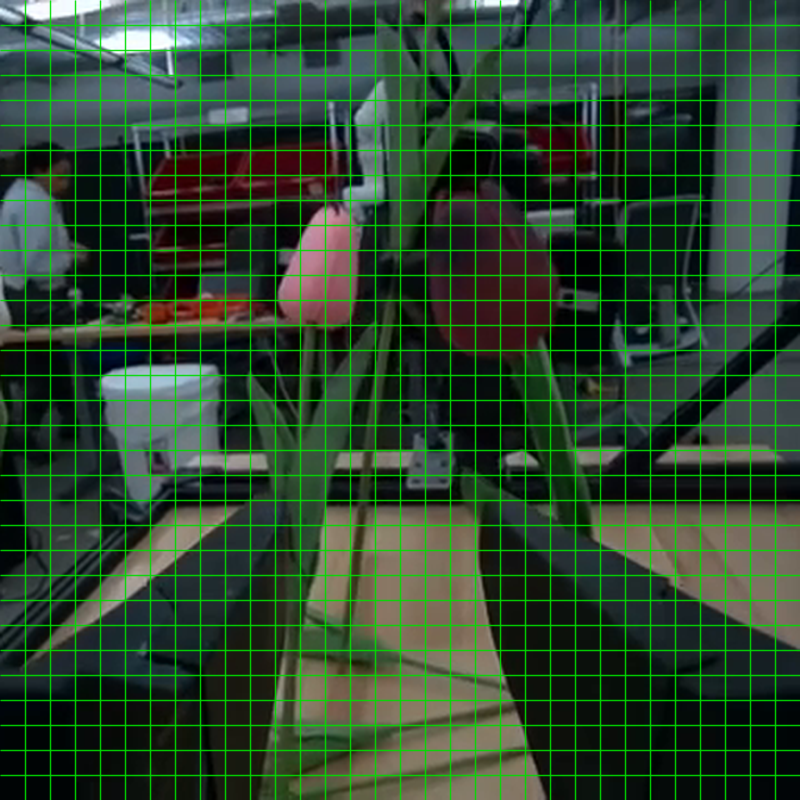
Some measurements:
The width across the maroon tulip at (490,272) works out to 0.031 meters.
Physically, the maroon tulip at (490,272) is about 0.044 meters in length.
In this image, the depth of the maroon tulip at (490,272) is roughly 0.179 meters.
